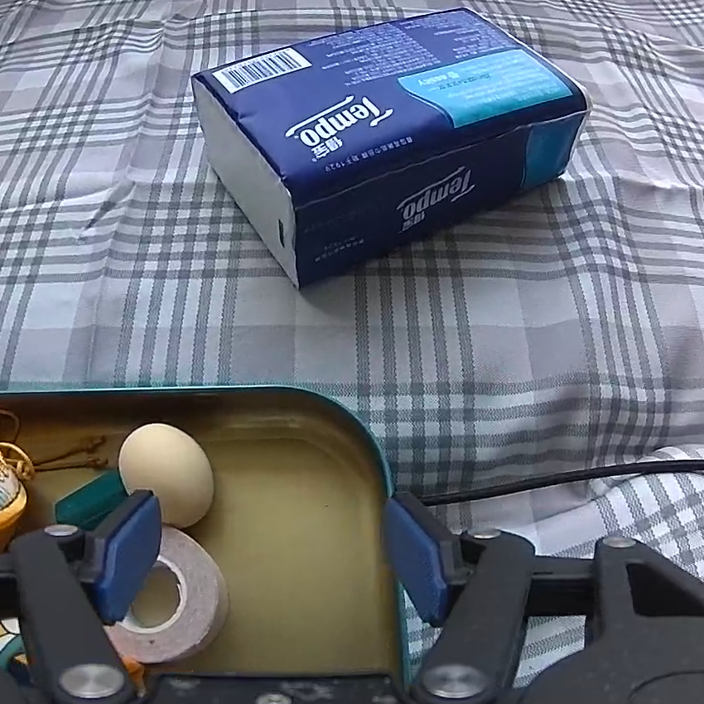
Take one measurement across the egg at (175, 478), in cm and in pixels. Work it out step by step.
Actual size ≈ 3.9 cm
Opposite edges: (128, 436), (210, 509)
Apparent size = sqrt((210 - 128)^2 + (509 - 436)^2) = 110 px
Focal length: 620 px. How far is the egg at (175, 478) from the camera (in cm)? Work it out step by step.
Distance from the camera = focal length * actual size / apparent size = 620 * 3.9 / 110 = 22.0 cm
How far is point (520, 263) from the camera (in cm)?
27.2
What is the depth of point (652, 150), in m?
0.311
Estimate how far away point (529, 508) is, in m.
0.232
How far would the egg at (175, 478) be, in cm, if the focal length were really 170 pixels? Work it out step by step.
Distance from the camera = focal length * actual size / apparent size = 170 * 3.9 / 110 = 6.0 cm
